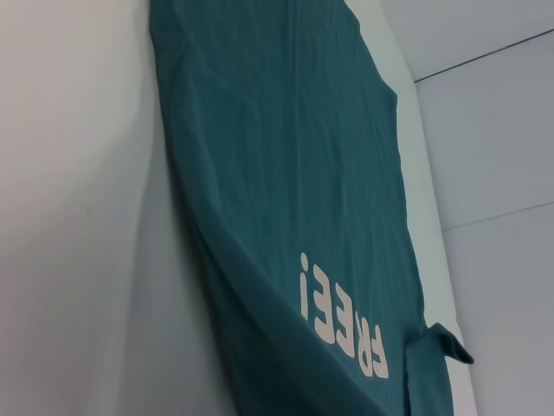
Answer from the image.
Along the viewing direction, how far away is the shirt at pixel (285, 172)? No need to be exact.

Close to 0.38 m.

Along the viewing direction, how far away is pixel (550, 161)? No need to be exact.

Close to 0.97 m.

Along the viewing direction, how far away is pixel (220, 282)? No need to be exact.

Close to 0.26 m.

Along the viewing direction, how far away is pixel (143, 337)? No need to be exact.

Close to 0.21 m.

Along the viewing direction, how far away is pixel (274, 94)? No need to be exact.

Close to 0.40 m.

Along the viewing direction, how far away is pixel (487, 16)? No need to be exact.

Close to 1.06 m.

